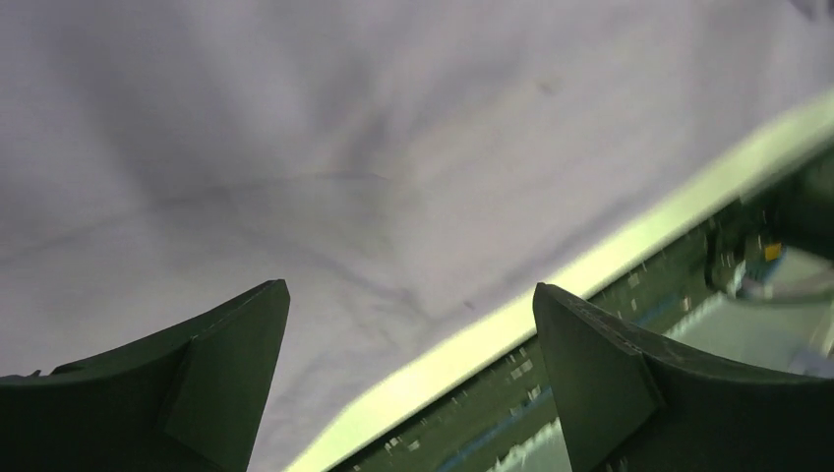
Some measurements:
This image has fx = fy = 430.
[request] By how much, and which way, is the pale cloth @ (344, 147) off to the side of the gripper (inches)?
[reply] 1.1 inches to the left
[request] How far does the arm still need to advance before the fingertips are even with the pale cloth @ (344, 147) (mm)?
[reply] ~65 millimeters
